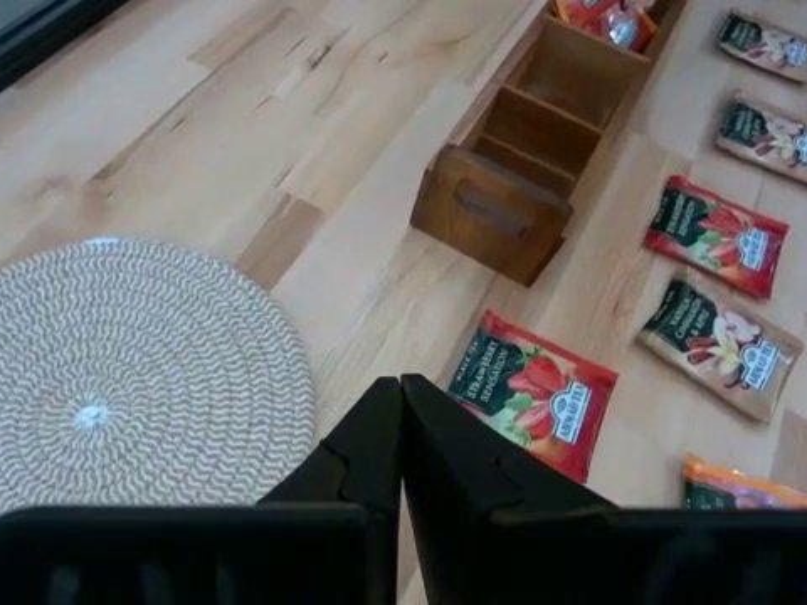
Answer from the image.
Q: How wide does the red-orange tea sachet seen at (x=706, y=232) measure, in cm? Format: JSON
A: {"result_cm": 7.4}
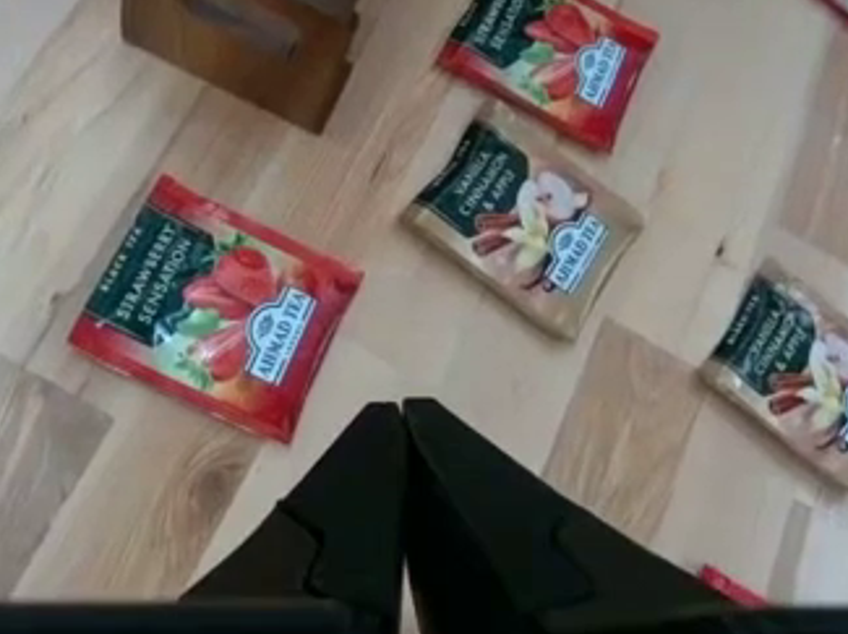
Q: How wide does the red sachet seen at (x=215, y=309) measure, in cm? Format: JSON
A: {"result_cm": 7.3}
